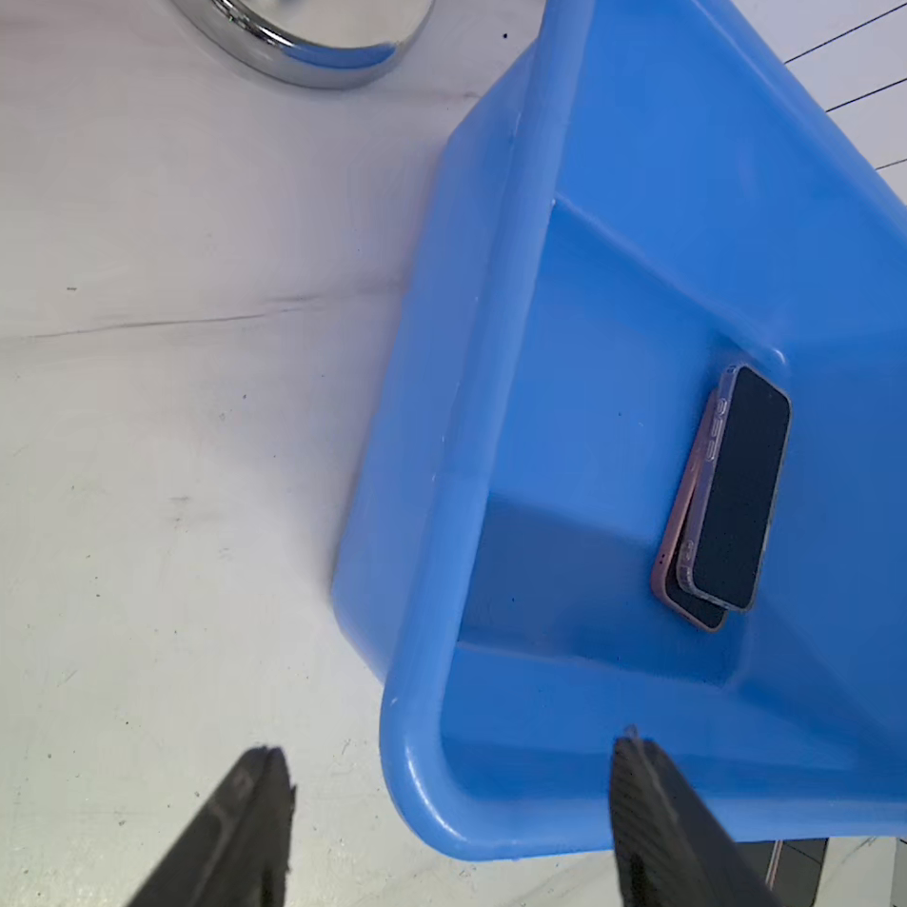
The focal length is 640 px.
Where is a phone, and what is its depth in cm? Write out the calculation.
Location: (747, 413)
Edges: (710, 600), (757, 373)
Apparent size = sqrt((757 - 710)^2 + (600 - 373)^2) = 232 px
True size ≈ 15.1 cm
Distance from the camera = focal length * true size / apparent size = 640 * 15.1 / 232 = 41.7 cm
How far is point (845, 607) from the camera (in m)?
0.42
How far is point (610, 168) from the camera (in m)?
0.34
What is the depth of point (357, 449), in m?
0.31
